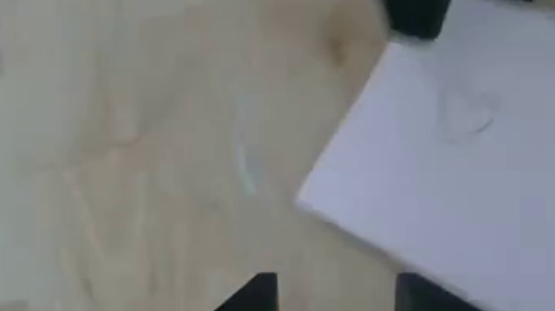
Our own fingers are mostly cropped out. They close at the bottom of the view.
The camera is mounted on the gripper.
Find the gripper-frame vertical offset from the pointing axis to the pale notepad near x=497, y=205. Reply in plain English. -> Roughly 0.01 m up.
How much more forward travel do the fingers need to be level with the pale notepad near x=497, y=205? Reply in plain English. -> About 0.03 m, forward only.
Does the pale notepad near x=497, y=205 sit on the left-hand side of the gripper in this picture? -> no
